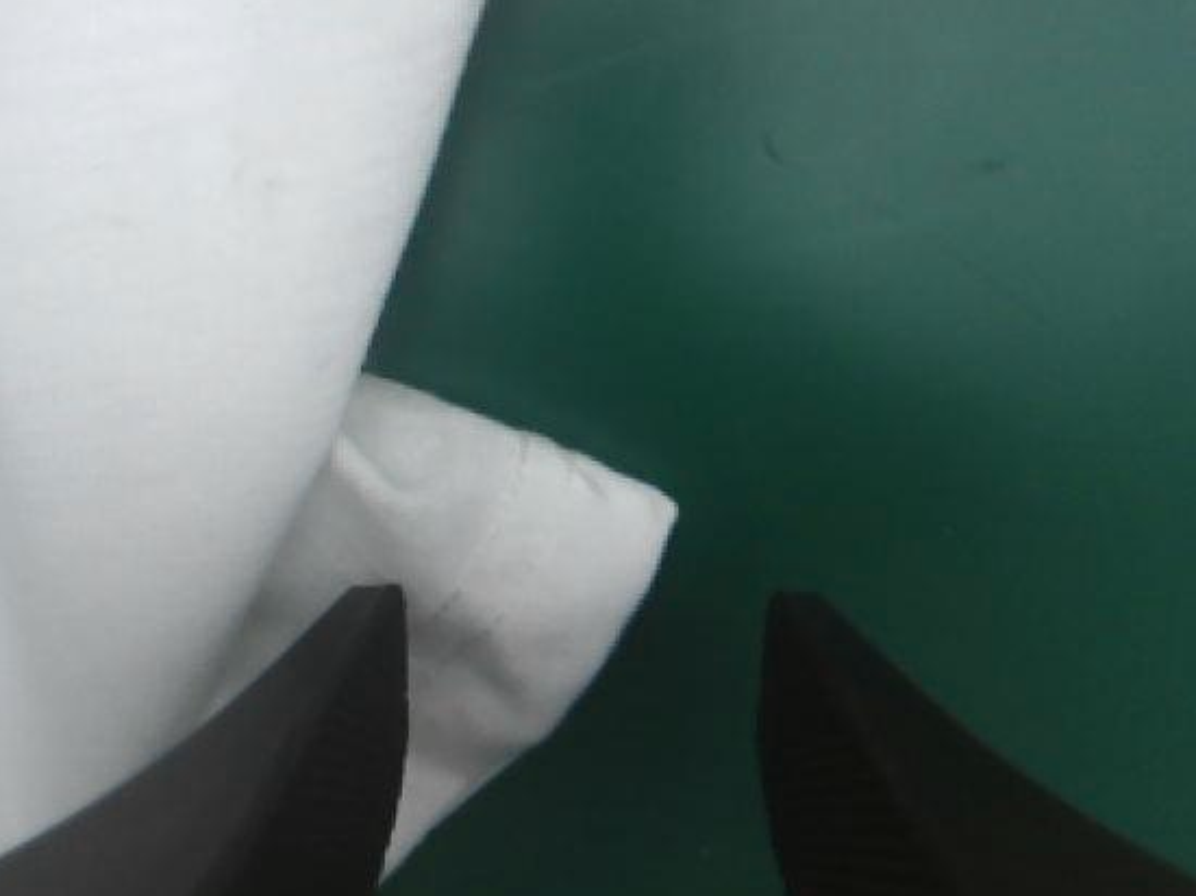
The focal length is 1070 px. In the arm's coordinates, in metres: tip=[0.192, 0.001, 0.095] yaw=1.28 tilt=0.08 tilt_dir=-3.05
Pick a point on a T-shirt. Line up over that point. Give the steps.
T-shirt: pixel (509, 533)
Spot straight below the gripper: (584, 633)
Error right in the image ≈ -0.009 m
Error up in the image ≈ 0.013 m
Image right, in the arm's axes = (cos(yaw), sin(yaw)) = (cos(1.28), sin(1.28)) = (0.287, 0.958)
Image up, in the arm's axes = (-sin(yaw), cos(yaw)) = (-0.958, 0.287)
Move = error right × image right + error up × image up = -0.009 × (0.287, 0.958) + 0.013 × (-0.958, 0.287) = (-0.015, -0.005) m
Goal = tip + move = (0.192, 0.001) + (-0.015, -0.005) = (0.177, -0.004) m
Length of the move = √((-0.015)² + (-0.005)²) = 0.016 m
Lined up to begin with (within 0.02 m)? 0.016 < 0.02, so yes
